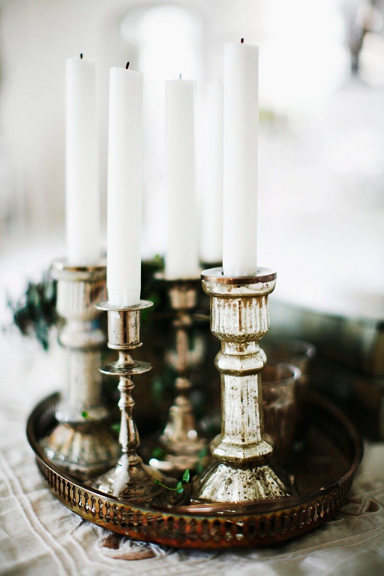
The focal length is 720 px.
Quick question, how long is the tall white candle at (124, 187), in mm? 203
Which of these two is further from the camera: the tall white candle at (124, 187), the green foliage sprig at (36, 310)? green foliage sprig
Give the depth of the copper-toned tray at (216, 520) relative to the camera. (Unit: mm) 576
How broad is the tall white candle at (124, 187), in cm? 2.7
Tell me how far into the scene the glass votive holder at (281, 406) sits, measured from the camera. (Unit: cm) 71.0
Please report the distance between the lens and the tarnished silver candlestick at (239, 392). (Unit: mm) 624
